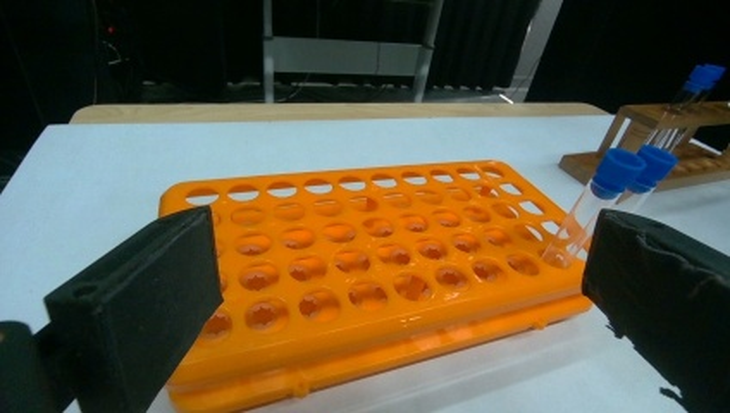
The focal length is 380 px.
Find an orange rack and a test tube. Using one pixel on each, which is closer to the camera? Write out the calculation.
Orange rack: pixel (384, 271), depth ≈ 18.3 cm
Test tube: pixel (622, 166), depth ≈ 16.2 cm
Comparison: 16.2 < 18.3
Answer: test tube
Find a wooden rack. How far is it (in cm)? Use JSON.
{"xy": [703, 167], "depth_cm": 43.4}
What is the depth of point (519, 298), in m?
0.19
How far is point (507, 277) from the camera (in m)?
0.19
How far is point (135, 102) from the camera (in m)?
1.66
